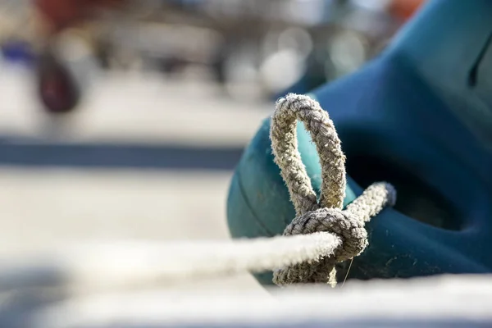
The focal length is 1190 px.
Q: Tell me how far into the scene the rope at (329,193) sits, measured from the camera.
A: ~53.4 centimeters
